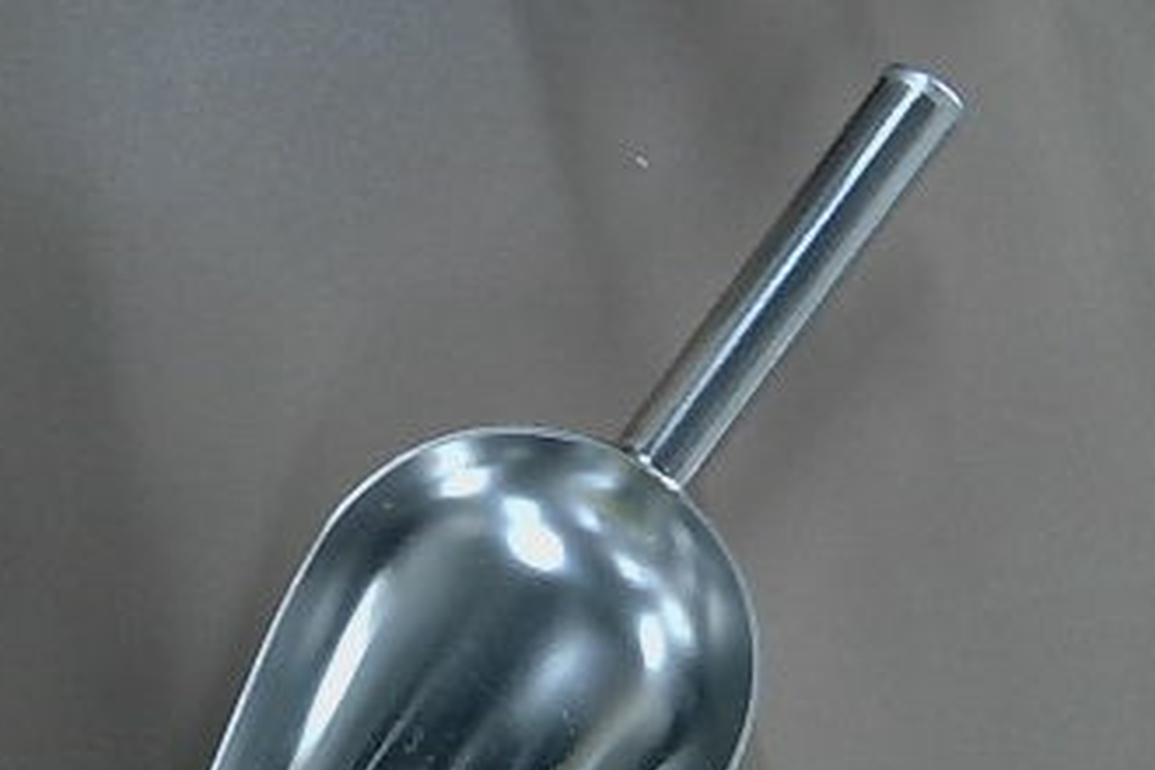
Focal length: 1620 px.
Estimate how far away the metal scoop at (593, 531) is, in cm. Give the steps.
Actual size ~ 7.8 cm
Opposite edges: (488, 427), (756, 694)
Size in pixels = sqrt((756 - 488)**2 + (694 - 427)**2) = 378 px
Distance = focal length * actual size / size in pixels = 1620 * 7.8 / 378 = 33.4 cm
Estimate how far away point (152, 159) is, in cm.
38.4
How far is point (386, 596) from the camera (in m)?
0.350
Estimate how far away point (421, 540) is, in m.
0.348
